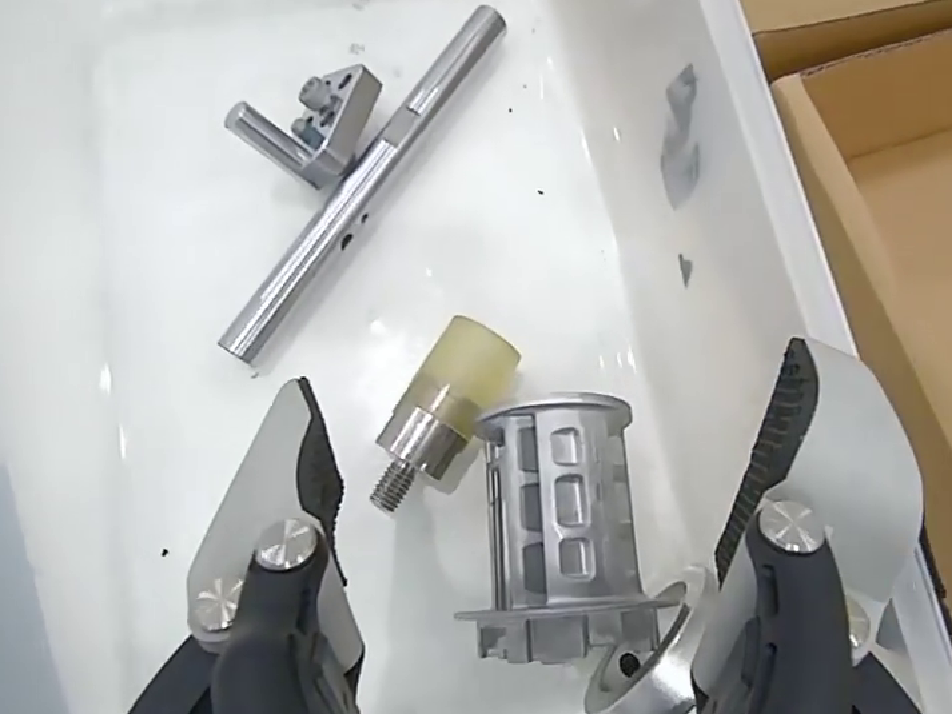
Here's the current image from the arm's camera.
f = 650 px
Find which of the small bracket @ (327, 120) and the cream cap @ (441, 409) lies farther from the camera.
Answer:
The small bracket.
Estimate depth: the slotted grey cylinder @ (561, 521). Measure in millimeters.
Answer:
161 mm.
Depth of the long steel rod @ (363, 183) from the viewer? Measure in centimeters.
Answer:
21.9 cm.
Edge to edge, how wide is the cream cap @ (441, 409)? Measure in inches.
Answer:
0.9 in.
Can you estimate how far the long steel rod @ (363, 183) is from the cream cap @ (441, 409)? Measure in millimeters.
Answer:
87 mm.
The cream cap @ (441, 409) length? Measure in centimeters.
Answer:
6.3 cm.
